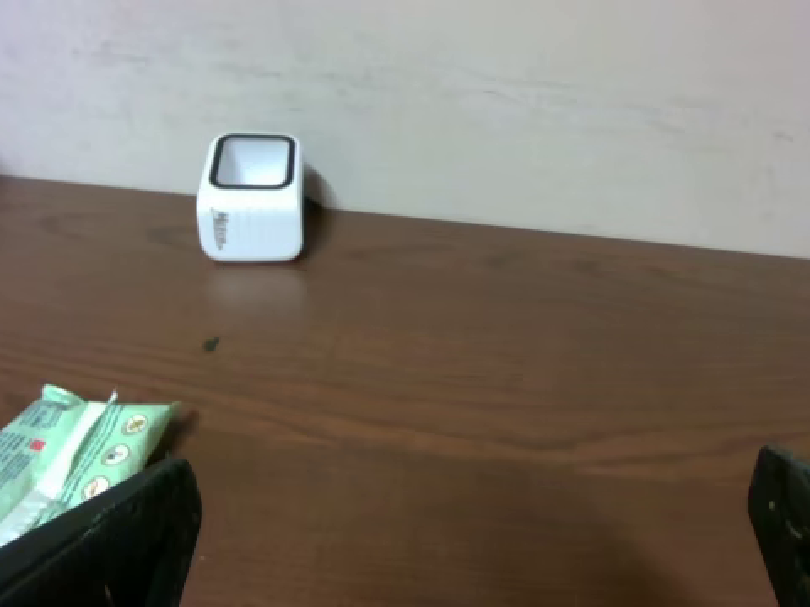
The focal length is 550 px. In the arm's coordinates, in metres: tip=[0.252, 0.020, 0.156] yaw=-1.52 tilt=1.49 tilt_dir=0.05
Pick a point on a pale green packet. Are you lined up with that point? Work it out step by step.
Pale green packet: pixel (76, 444)
Spot straight below the gripper: below the picture
Error right in the picture ~ -0.185 m
Error up in the picture ~ 0.133 m
Picture right, in the arm's axes = (cos(yaw), sin(yaw)) = (cos(-1.52), sin(-1.52)) = (0.051, -0.999)
Picture up, in the arm's axes = (-sin(yaw), cos(yaw)) = (0.999, 0.051)
Move = error right * picture right + error up * picture up = -0.185 * (0.051, -0.999) + 0.133 * (0.999, 0.051) = (0.123, 0.192) m
New position = tip + move = (0.252, 0.020) + (0.123, 0.192) = (0.375, 0.212) m
Length of the move = sqrt(0.123**2 + 0.192**2) = 0.228 m
Lined up (within 0.02 m)? 0.228 >= 0.02, so no
